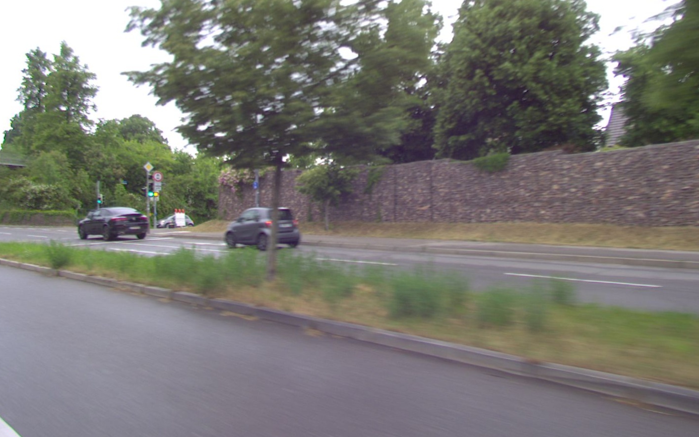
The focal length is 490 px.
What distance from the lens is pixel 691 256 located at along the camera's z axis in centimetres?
1320

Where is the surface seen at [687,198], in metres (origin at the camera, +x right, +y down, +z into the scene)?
(11.43, -0.66, 16.51)

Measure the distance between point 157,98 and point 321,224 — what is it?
62.9 ft

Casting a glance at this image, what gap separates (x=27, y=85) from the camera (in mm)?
60685

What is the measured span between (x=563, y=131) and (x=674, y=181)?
5271 mm

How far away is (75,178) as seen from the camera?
55474 millimetres

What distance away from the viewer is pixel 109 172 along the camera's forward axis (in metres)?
54.7

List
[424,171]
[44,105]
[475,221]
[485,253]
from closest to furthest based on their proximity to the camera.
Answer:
[485,253]
[475,221]
[424,171]
[44,105]

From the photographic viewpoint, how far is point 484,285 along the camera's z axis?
388 inches

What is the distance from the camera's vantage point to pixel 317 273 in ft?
31.7

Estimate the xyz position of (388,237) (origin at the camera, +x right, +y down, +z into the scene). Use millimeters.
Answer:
(1829, 854, 23135)

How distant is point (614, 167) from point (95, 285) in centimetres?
1724

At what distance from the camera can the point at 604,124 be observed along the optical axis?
22.6 m

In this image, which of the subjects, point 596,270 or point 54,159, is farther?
point 54,159

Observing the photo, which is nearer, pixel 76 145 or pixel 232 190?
pixel 232 190

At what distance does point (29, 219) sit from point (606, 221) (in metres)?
47.6

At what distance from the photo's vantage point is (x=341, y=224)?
26.4 metres

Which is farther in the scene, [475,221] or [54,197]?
[54,197]

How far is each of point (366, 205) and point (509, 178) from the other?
7543mm

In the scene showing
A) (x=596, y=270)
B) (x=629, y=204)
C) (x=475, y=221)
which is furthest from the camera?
(x=475, y=221)

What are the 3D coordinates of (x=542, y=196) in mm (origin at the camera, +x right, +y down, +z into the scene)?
(7795, -878, 19756)

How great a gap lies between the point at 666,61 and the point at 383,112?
382 cm

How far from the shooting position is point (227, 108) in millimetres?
7664
